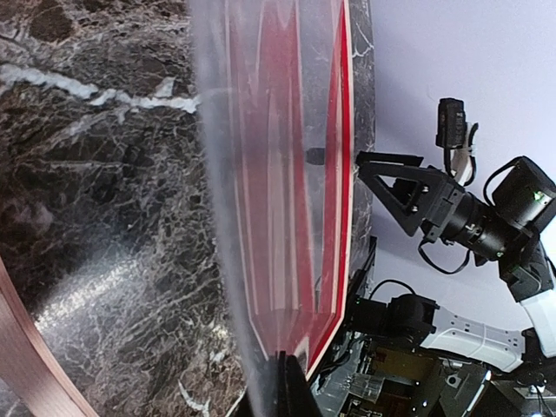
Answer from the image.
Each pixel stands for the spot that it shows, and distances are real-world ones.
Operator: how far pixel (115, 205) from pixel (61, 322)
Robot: It comes to 5.3 cm.
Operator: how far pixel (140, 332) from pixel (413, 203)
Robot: It comes to 24.6 cm.
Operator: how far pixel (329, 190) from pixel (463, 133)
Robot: It comes to 15.7 cm.
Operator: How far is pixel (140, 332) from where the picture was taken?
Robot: Pixel (140, 332) sits about 12.6 cm away.
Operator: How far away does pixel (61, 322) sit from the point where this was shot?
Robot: About 8.9 cm from the camera.
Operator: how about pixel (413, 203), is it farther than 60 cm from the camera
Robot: no
